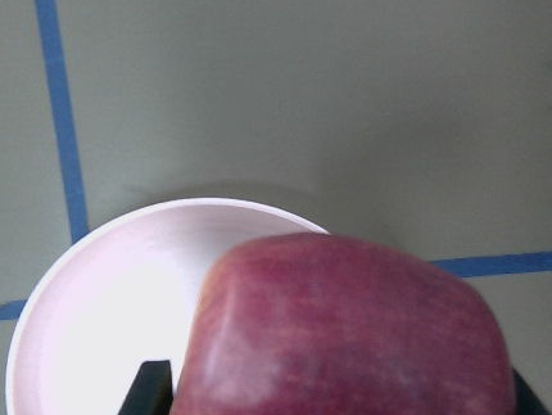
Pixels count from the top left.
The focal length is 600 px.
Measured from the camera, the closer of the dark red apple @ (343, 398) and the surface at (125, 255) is the dark red apple @ (343, 398).
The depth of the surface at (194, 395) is 120 mm.
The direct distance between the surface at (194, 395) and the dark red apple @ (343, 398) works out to 30 mm.
